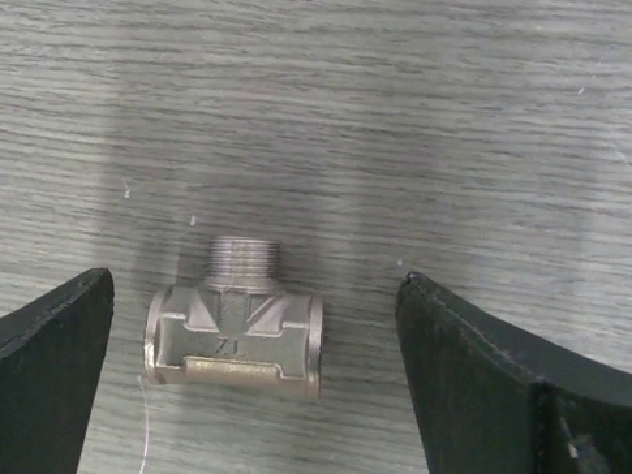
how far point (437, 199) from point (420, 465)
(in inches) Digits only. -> 2.8
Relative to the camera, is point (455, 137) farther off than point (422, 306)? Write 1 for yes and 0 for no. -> 1
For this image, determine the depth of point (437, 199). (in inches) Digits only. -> 6.0
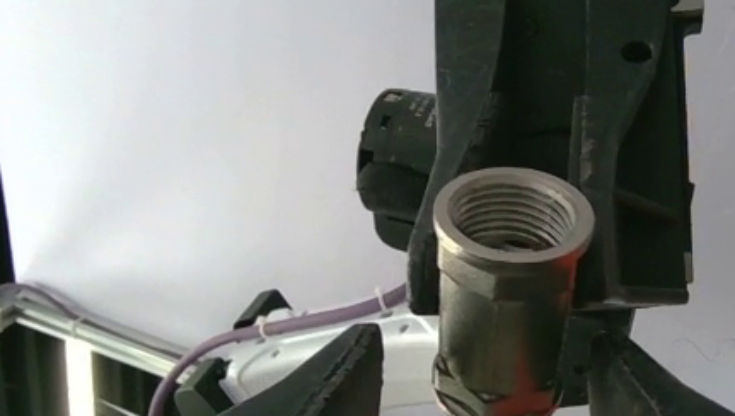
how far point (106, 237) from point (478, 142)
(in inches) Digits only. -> 33.8
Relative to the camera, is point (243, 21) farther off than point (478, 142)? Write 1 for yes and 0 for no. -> 1
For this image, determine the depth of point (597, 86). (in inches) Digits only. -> 6.7
